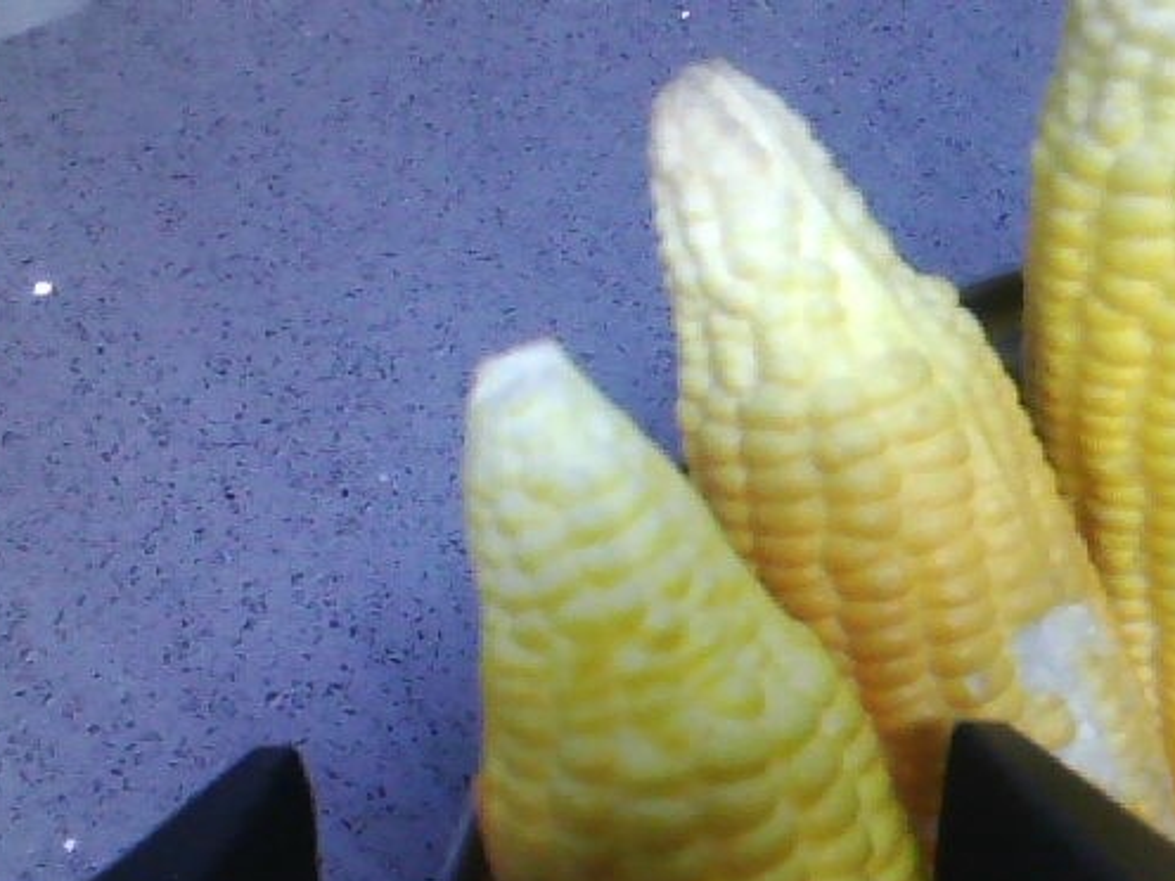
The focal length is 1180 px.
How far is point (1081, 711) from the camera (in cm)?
13.7
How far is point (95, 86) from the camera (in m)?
0.38
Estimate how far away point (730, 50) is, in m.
0.39
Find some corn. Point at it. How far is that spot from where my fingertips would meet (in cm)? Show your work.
Where the fingertips would meet: at (626, 814), depth ≈ 12.0 cm
Corn: at (707, 863), depth ≈ 9.9 cm
Forward = object depth - fingertip depth = 9.9 - 12.0 = -2.1 cm
Right of the fingertips ≈ 0.7 cm
Down from the fingertips ≈ -0.1 cm
Distance = √(forward² + right² + down²) = √((-2.1)² + 0.7² + (-0.1)²) = 2.2 cm
